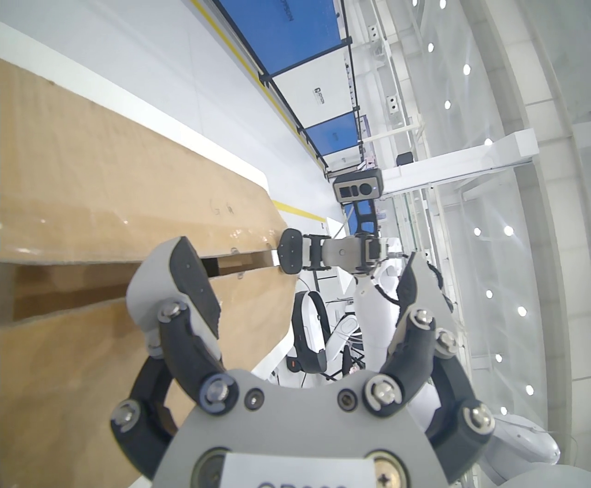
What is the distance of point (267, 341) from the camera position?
28.4 centimetres

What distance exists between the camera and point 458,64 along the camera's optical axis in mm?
4999

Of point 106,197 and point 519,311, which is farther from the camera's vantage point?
point 519,311

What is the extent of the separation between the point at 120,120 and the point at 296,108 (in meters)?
3.978

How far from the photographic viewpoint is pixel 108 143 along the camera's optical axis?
13.8 cm

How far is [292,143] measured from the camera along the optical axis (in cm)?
361.4

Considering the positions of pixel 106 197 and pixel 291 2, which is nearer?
pixel 106 197

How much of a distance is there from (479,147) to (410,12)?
4.075m

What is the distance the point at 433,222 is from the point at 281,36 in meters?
5.796

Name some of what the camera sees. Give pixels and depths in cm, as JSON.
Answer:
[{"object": "box", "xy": [91, 176], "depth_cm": 12.6}]

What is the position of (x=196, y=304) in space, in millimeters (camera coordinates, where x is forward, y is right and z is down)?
(88, -42, 24)

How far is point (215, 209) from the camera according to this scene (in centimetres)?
22.4

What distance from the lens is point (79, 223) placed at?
0.377 feet

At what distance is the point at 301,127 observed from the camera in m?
4.097

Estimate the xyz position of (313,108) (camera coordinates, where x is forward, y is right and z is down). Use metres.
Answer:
(3.587, 0.204, -2.235)

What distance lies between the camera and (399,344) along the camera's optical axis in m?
0.079

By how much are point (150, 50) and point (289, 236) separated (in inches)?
64.66

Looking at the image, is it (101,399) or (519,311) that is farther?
(519,311)
